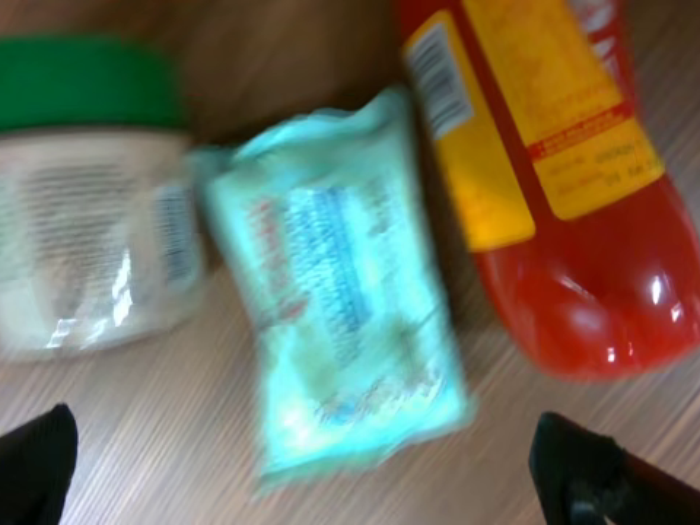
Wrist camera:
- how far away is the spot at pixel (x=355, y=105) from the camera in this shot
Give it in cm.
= 18.2
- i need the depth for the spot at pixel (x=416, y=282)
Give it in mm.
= 168
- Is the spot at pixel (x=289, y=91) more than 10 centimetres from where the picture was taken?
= Yes.
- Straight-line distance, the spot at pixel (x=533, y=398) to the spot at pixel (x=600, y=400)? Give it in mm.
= 29
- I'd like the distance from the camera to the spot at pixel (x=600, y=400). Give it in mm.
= 210
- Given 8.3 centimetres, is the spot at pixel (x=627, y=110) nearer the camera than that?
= No.
